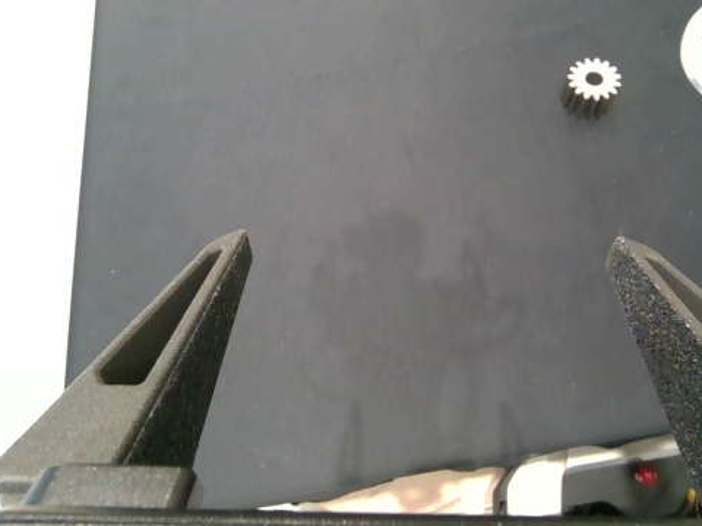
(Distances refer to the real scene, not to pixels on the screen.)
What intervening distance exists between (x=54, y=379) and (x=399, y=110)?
0.355 metres

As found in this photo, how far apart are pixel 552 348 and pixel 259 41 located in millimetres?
389

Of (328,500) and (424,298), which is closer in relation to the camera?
(328,500)

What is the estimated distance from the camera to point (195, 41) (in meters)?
0.480

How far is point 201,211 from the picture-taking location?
41.3 centimetres

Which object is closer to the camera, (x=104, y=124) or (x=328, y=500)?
(x=328, y=500)

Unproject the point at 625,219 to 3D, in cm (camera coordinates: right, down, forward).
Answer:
(21.6, -3.4, 35.6)

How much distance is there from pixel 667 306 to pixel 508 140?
12.92 inches

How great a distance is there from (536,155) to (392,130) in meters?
0.124

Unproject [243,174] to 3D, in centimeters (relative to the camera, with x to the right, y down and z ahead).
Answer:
(-9.2, -7.7, 42.0)

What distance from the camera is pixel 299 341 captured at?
36.3 centimetres

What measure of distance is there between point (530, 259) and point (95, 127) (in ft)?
1.338

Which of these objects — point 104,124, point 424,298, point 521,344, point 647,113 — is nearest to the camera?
point 521,344

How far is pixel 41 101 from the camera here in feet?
1.585

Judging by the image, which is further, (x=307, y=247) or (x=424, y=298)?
(x=307, y=247)

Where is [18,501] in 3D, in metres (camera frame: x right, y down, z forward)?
(-0.045, 0.032, 0.068)

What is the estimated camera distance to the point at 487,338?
34.2 cm

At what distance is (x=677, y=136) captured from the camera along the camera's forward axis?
0.372 m

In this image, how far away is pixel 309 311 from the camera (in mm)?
370

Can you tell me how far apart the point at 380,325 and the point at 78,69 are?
40.1 cm

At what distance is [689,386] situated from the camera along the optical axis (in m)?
0.086

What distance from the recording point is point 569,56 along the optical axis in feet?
1.355

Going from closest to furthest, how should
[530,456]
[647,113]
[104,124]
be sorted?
[530,456] < [647,113] < [104,124]
